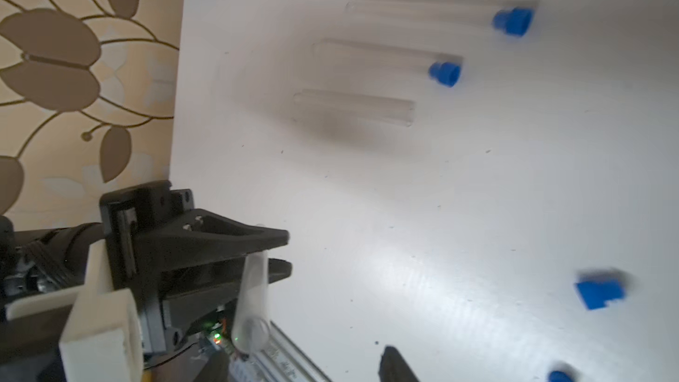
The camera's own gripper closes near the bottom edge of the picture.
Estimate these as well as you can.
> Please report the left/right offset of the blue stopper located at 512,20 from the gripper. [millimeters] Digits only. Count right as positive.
144
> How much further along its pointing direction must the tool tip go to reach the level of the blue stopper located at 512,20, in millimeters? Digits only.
178
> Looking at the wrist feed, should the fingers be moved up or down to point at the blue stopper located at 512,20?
up
